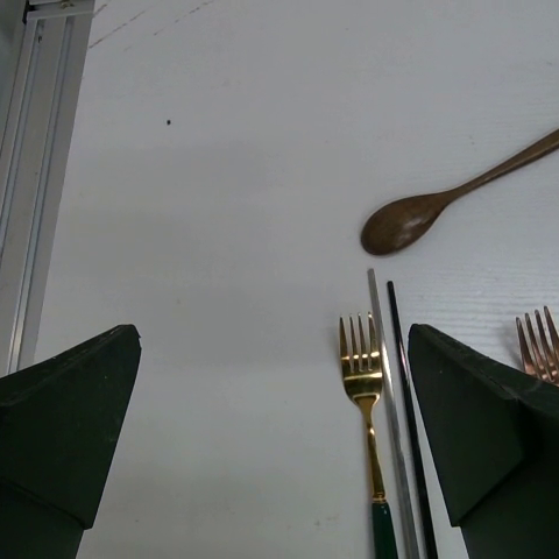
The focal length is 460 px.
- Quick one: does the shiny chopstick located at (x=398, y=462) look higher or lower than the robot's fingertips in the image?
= Lower.
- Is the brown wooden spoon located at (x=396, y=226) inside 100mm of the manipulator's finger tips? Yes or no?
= No.
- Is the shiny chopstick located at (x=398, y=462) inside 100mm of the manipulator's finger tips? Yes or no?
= No.
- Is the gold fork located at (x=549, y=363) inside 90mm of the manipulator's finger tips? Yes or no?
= No.
